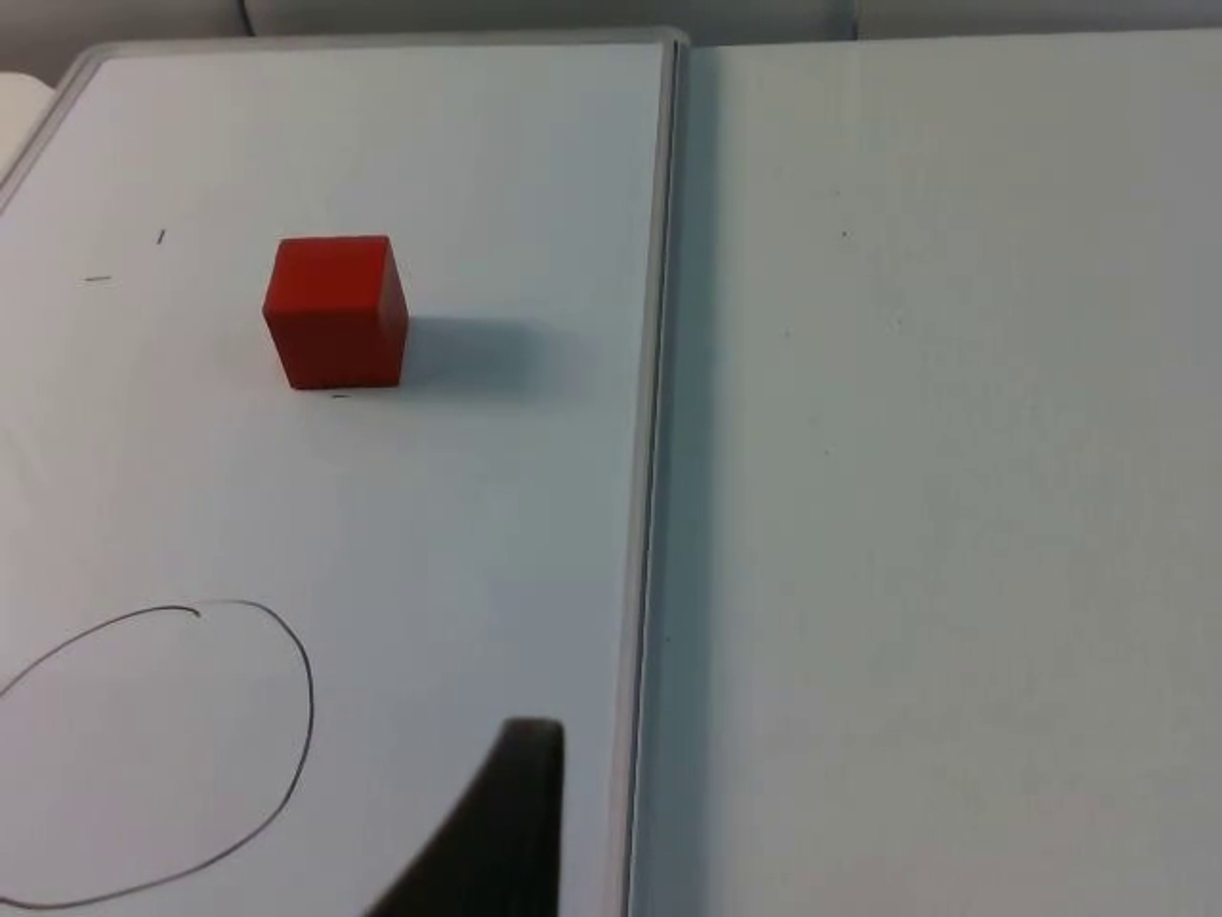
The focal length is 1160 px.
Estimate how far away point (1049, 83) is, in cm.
67.6
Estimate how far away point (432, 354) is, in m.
0.557
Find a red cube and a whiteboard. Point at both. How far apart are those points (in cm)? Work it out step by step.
Red cube: at (338, 310), depth ~ 50.3 cm
Whiteboard: at (478, 518), depth ~ 49.0 cm
Gap in the image plane ~ 10.9 cm
Depth gap = 50.3 - 49.0 = 1.3 cm
Straight-line distance = sqrt(gap in the image plane**2 + depth gap**2) = sqrt(10.9**2 + 1.3**2) = 11.0 cm
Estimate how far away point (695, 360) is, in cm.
54.9
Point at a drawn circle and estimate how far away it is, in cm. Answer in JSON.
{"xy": [287, 767], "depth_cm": 42.1}
